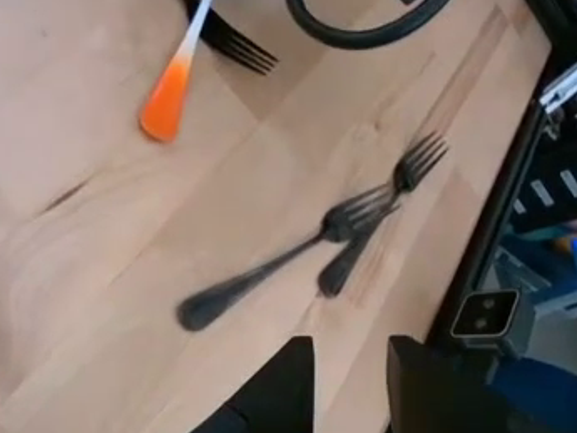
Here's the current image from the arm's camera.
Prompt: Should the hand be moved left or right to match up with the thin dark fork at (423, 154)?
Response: right

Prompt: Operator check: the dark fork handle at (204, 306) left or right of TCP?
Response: left

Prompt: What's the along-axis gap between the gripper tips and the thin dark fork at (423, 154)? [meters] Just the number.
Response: 0.33

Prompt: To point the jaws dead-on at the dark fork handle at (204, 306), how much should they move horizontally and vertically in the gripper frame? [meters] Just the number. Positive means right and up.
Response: (-0.06, -0.06)

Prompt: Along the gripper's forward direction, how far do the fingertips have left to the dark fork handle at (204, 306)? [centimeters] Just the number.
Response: 16

